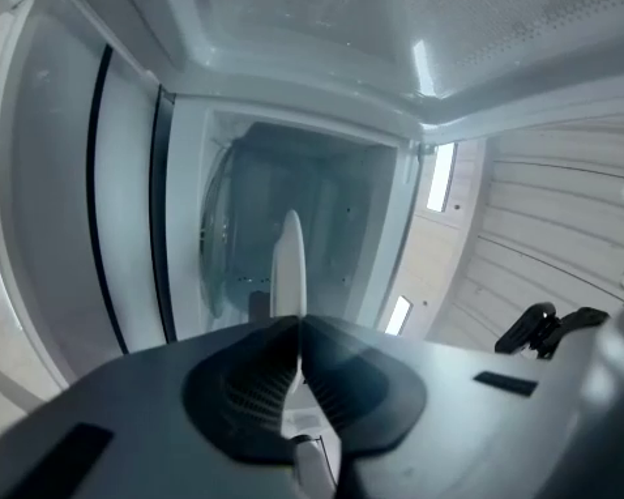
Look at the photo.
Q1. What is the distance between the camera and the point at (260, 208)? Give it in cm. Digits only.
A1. 41.2

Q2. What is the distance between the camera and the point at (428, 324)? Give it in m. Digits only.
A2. 1.815

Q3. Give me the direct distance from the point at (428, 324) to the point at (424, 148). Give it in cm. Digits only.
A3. 216.3

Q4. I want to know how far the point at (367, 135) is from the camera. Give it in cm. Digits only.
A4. 13.7

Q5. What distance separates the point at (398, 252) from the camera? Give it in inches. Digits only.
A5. 7.6

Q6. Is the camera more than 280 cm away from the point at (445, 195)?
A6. no

